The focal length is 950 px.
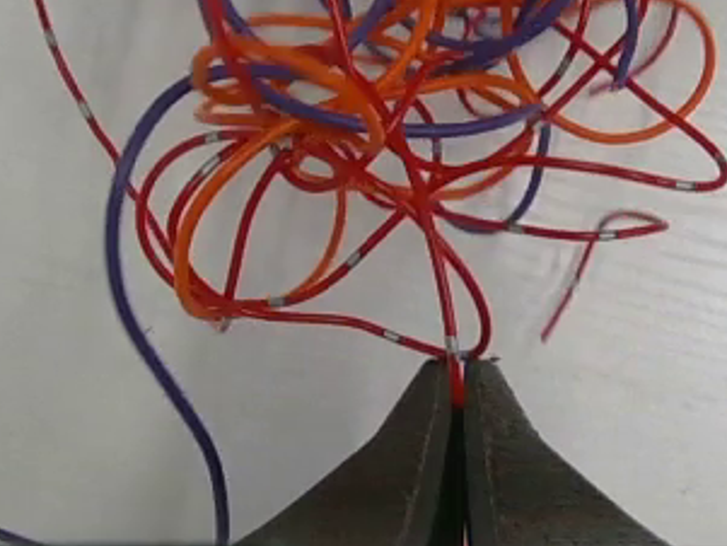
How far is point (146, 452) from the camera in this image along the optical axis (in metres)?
0.20

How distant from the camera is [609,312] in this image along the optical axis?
0.654 feet

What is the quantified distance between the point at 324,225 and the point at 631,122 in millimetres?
69

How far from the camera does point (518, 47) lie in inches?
7.48

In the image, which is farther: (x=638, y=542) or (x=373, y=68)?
(x=373, y=68)

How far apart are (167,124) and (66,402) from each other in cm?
6.2

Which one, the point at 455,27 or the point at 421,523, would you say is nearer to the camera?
the point at 421,523

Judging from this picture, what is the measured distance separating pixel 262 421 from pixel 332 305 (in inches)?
1.13

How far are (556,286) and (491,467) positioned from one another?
10.8cm

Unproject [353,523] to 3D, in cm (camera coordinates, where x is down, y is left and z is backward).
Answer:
(2.2, 0.1, -8.4)

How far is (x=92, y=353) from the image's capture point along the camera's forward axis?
204mm

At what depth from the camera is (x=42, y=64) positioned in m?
0.20

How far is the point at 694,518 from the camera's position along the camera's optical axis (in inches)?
7.83

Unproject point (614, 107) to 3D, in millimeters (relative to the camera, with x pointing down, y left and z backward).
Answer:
(-35, -52, -199)

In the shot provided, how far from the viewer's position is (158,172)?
0.20m

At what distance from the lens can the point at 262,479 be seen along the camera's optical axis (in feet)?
0.67

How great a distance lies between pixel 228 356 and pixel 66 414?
0.04 meters

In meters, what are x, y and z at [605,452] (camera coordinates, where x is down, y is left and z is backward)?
(0.039, -0.050, -0.200)

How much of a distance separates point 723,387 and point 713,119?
5.8 cm

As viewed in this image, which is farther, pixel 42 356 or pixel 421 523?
pixel 42 356

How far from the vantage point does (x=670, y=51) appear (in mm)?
198
